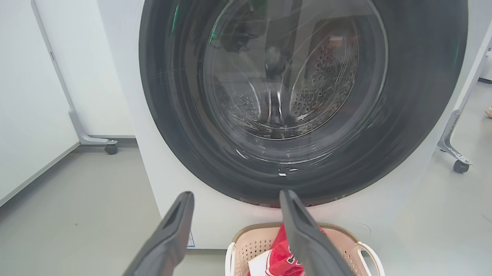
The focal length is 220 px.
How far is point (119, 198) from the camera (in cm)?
81.3
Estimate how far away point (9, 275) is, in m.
0.56
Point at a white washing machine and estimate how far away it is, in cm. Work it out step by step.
Pixel: (288, 91)
Edges: (133, 124), (444, 124)
Apparent size = 444 - 133 = 311 px
Actual size: about 55.8 cm
Depth = focal length * actual size / apparent size = 220 * 55.8 / 311 = 39.5 cm
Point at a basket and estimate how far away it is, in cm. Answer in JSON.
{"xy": [254, 238], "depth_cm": 51.8}
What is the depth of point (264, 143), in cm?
46.3
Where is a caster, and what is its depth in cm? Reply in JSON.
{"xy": [461, 167], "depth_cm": 91.6}
